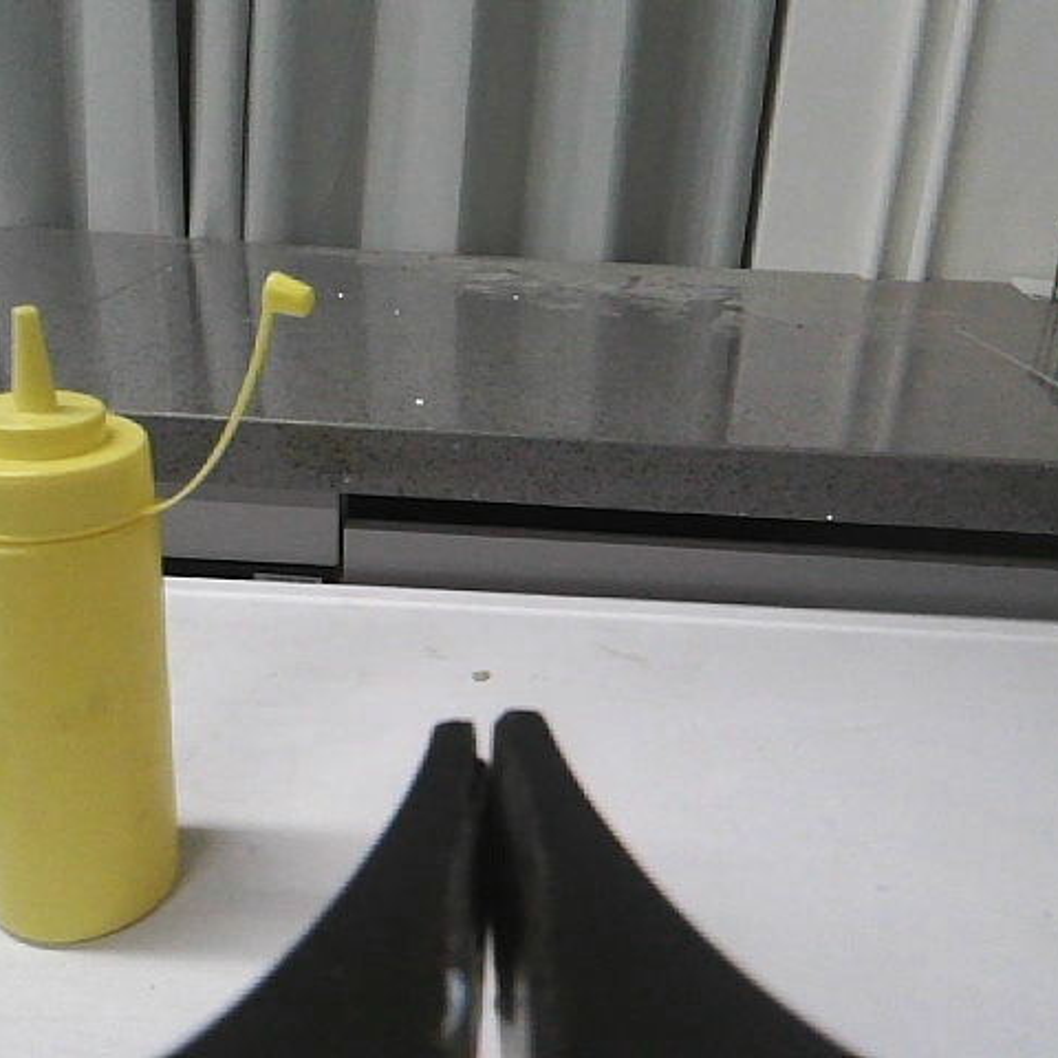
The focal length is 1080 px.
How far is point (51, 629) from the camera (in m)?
0.307
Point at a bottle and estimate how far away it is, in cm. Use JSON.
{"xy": [40, 490], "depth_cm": 29.4}
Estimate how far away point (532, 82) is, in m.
1.115
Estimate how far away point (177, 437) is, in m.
0.572
